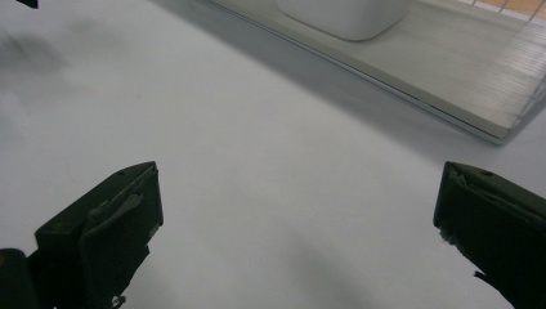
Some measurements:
**how far away is pixel (460, 50) from the camera in this shot
Answer in cm. Round it.**
24 centimetres

**Is the camera more than 10 centimetres away from pixel (325, 213)?**
yes

**How far from the camera would you say pixel (27, 62) is in cm? Round it.**
28 centimetres

